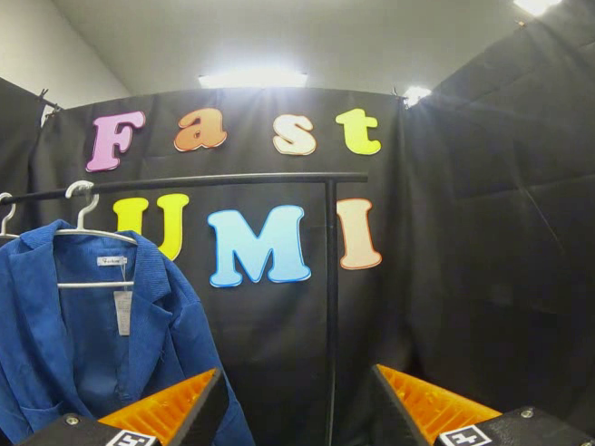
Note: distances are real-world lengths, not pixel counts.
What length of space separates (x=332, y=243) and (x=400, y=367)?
90.8 centimetres

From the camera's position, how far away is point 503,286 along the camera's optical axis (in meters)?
0.683

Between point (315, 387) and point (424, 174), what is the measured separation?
1062 millimetres

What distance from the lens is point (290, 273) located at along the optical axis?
1003 mm

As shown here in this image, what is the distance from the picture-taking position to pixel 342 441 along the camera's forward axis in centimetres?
96.5

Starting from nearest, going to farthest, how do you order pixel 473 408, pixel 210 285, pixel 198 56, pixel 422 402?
pixel 473 408 < pixel 422 402 < pixel 210 285 < pixel 198 56

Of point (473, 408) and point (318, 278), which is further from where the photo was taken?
point (318, 278)

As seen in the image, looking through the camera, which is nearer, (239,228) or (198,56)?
(239,228)

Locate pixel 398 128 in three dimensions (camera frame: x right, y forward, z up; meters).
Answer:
(0.467, 1.233, 0.506)

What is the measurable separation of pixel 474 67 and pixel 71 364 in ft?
4.731

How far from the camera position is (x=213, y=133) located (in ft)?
3.632

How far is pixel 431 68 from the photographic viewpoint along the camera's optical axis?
2297 mm

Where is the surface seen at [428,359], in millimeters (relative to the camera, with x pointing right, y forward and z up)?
(514, 932, -594)

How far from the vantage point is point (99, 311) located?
1.284ft

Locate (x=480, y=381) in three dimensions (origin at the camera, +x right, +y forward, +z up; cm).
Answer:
(59.2, 66.1, -56.3)

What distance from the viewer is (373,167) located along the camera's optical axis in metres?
1.175

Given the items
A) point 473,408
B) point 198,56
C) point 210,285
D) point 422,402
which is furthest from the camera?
point 198,56

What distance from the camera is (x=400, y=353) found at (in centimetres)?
102.6

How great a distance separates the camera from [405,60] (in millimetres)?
2244

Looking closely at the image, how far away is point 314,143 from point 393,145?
0.361 meters

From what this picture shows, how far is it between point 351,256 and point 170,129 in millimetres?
946

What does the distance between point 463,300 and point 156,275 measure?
36.00 inches

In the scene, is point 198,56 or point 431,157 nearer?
point 431,157
